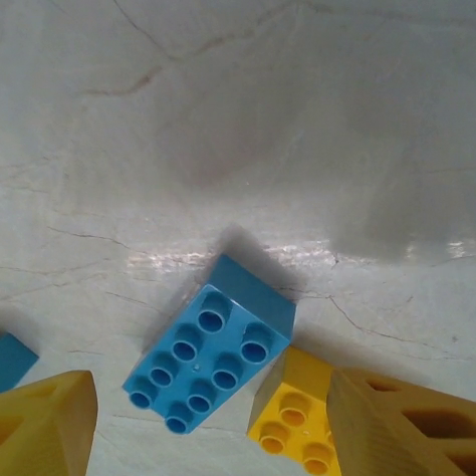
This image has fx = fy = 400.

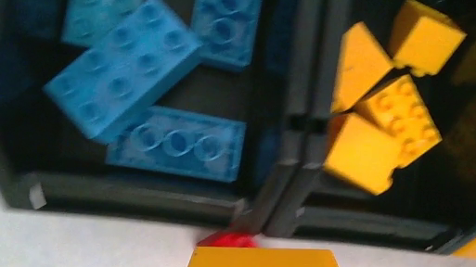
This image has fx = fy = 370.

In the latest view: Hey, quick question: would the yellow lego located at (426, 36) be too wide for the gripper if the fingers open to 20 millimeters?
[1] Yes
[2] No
1
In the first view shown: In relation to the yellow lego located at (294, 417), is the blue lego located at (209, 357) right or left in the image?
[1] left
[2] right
1
